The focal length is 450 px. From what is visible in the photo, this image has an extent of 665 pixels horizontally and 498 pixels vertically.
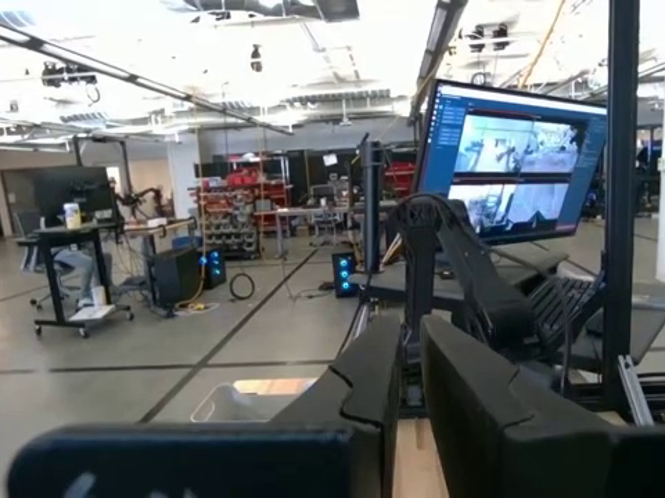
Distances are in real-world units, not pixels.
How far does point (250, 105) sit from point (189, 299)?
2137 mm

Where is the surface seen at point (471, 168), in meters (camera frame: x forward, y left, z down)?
(0.907, -0.288, -0.167)

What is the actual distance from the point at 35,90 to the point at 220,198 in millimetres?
2067

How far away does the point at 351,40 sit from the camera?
410.8 centimetres

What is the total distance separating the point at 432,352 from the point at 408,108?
4831 mm

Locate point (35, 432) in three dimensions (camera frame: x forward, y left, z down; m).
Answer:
(2.224, 1.409, 0.874)

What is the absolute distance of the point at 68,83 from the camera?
4.58 metres

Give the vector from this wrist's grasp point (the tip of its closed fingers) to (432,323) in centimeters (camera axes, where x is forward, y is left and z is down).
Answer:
(-1.1, -0.3, -0.4)

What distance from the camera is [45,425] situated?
2.26m

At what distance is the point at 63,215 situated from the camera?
3551 mm

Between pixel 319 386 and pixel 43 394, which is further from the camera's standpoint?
pixel 43 394

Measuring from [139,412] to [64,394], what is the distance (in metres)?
0.55

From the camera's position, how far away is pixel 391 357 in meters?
0.08

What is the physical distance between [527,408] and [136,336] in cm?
341.7

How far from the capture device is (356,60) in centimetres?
437.6

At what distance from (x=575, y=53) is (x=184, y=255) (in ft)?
12.72

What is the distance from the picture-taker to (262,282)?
13.059 ft

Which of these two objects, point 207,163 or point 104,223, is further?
point 207,163

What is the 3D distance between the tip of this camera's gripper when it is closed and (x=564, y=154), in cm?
105.5

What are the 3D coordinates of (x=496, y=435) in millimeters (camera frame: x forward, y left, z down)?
(58, -22, 25)

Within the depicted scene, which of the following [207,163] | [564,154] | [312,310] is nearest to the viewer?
[564,154]

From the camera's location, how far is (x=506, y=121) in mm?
903

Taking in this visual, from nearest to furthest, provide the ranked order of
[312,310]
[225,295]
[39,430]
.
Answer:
1. [39,430]
2. [312,310]
3. [225,295]

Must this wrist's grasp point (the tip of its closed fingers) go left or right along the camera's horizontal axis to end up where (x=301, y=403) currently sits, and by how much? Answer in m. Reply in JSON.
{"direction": "left", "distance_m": 0.023}

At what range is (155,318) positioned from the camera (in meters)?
3.44

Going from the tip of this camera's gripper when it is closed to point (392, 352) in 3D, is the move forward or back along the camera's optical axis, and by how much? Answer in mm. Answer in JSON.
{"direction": "back", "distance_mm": 25}
